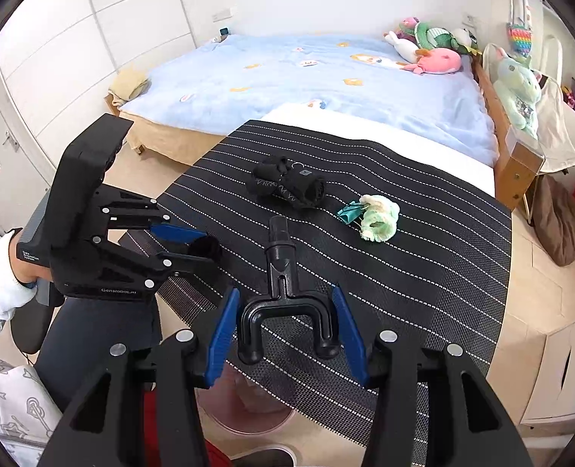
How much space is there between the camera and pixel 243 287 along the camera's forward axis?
0.199m

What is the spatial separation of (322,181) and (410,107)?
467mm

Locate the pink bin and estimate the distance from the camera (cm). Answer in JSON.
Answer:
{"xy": [246, 413], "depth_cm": 44.5}

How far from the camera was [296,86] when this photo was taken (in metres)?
0.622

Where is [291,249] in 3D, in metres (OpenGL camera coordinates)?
(0.002, -0.009, -0.128)

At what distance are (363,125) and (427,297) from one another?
0.890 feet

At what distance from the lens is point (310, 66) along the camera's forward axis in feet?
2.516

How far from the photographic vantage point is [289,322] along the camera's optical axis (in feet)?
0.578

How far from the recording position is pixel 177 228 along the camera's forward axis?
8.08 inches

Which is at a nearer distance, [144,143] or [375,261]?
[375,261]

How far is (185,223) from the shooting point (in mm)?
257

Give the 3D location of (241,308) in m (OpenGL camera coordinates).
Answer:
(-0.023, -0.038, -0.113)

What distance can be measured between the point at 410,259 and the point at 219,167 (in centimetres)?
26.4

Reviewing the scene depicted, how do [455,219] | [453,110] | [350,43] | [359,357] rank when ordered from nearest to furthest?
1. [359,357]
2. [455,219]
3. [453,110]
4. [350,43]

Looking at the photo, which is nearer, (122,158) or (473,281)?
(473,281)

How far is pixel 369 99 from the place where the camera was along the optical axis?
19.05 inches

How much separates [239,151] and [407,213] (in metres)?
0.244

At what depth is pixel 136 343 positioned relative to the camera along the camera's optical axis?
0.247 meters
